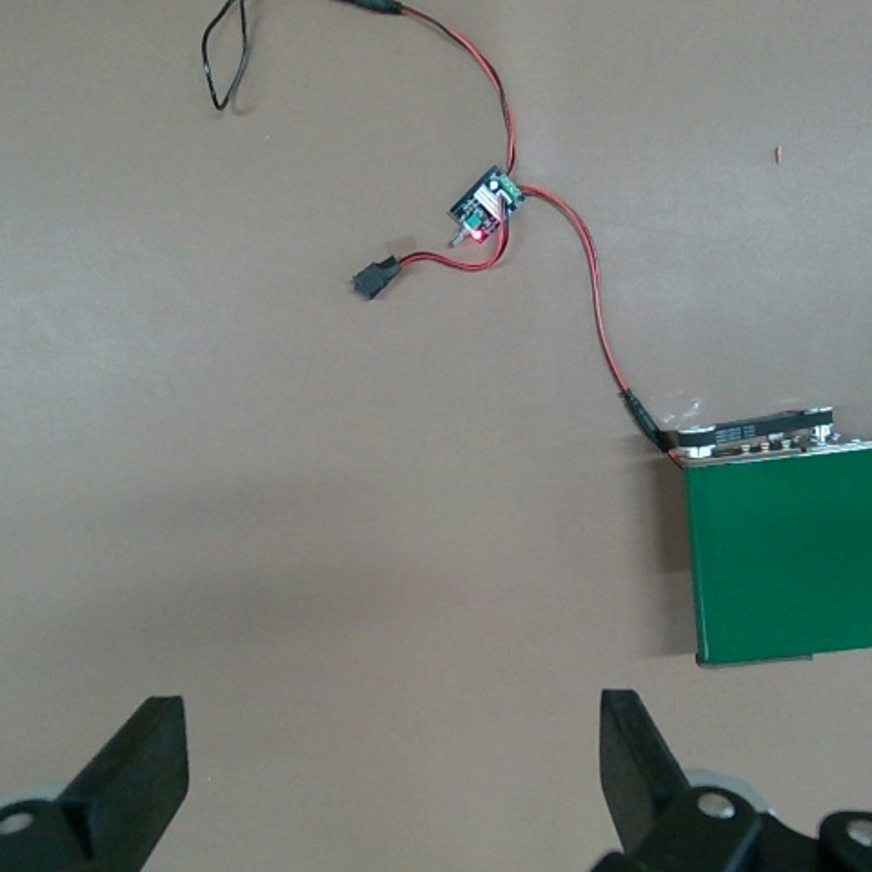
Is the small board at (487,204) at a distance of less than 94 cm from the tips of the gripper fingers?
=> Yep.
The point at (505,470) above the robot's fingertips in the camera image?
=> Yep.
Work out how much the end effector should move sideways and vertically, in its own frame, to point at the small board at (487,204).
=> 4.5 cm to the right and 21.2 cm up.
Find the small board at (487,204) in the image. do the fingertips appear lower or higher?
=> Lower.
